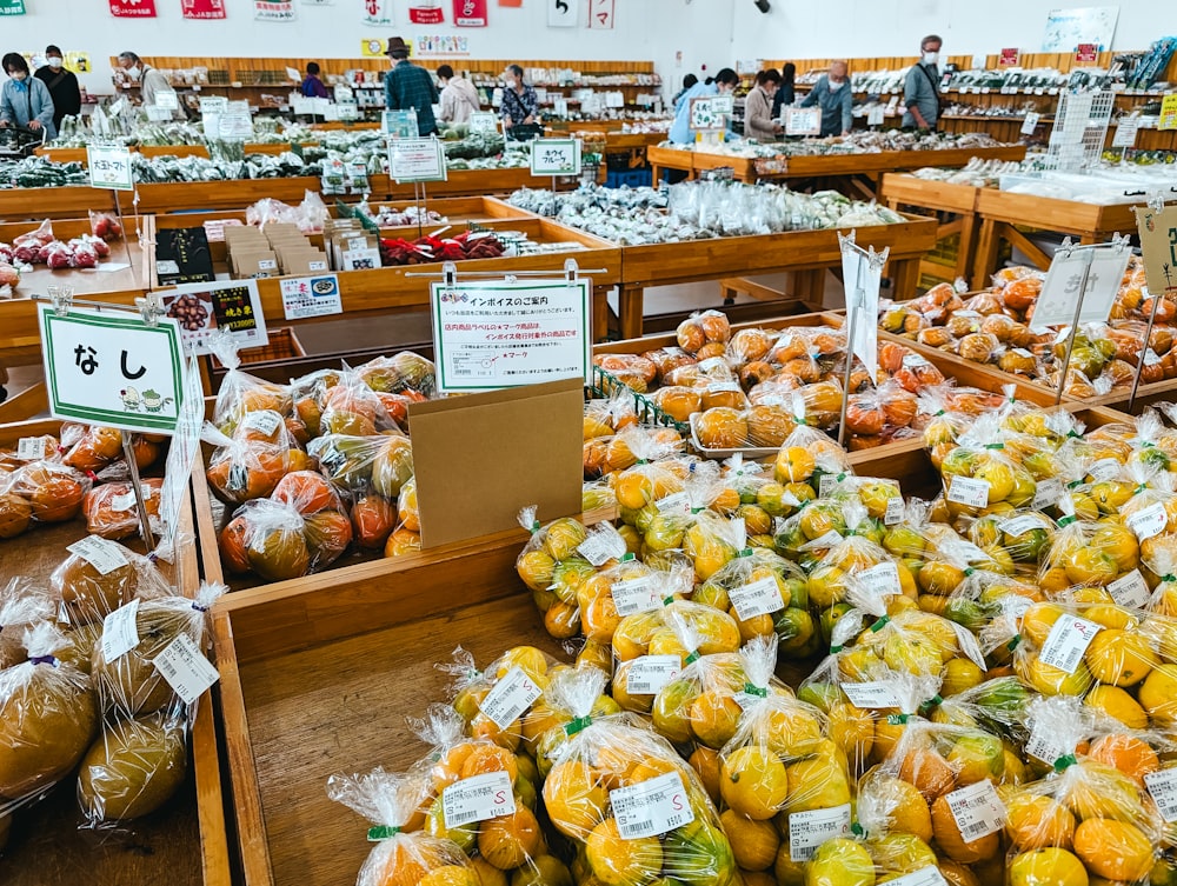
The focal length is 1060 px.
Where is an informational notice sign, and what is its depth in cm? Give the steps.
Pixel: (511, 333)
Edges: (433, 340), (587, 325)
Apparent span = sqrt((587 - 433)**2 + (340 - 325)**2) = 155 px
Real span ~ 32.9 cm
Depth = focal length * real span / apparent span = 1060 * 32.9 / 155 = 225.0 cm
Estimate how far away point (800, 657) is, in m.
1.986
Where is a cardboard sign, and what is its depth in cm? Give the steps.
Pixel: (501, 447)
Edges: (417, 495), (580, 420)
Apparent span = sqrt((580 - 417)**2 + (495 - 420)**2) = 179 px
Real span ~ 35.8 cm
Depth = focal length * real span / apparent span = 1060 * 35.8 / 179 = 212.0 cm
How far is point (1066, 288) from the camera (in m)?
2.621
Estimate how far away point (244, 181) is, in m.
5.584
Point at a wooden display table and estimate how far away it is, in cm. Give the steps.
Pixel: (767, 261)
Edges: (624, 278), (935, 240)
Apparent span = sqrt((935 - 624)**2 + (278 - 240)**2) = 313 px
Real span ~ 131.2 cm
Depth = focal length * real span / apparent span = 1060 * 131.2 / 313 = 444.3 cm
